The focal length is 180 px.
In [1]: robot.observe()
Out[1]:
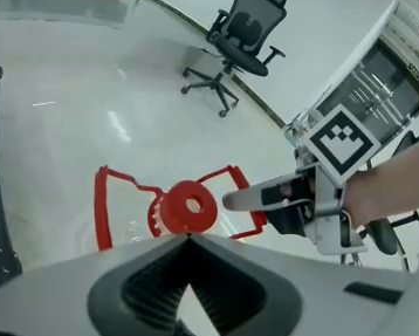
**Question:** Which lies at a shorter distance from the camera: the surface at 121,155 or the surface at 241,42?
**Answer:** The surface at 121,155

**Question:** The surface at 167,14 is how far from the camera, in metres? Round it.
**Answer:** 2.1m

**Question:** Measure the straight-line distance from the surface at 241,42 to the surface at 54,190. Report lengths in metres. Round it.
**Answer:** 1.8m

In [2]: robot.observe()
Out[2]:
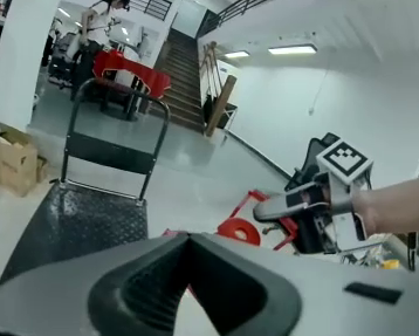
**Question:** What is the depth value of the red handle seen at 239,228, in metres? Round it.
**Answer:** 0.3m

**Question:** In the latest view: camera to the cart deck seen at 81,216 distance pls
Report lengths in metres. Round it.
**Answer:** 0.8m

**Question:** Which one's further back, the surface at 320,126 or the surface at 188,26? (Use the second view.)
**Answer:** The surface at 188,26

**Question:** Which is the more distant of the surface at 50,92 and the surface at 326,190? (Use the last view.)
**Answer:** The surface at 50,92

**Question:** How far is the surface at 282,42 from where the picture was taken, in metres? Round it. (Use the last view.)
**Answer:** 3.3m

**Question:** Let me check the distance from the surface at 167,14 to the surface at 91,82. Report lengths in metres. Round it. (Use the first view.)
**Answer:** 2.2m

